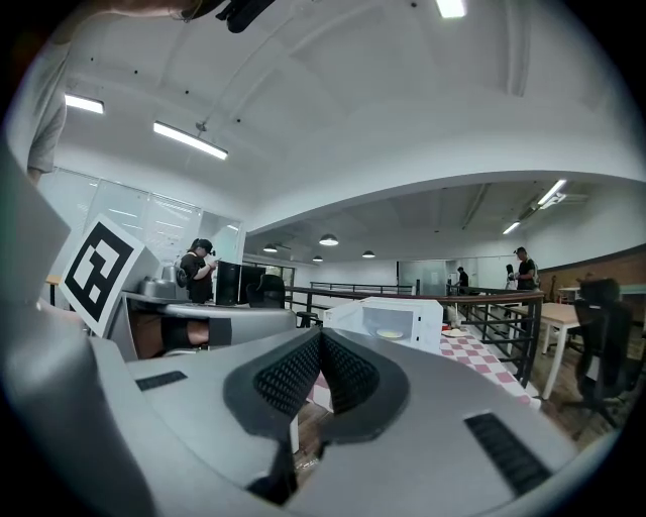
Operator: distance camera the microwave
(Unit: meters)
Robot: 0.94
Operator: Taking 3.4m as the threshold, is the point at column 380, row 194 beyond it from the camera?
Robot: Nope
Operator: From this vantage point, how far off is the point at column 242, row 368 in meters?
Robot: 0.05
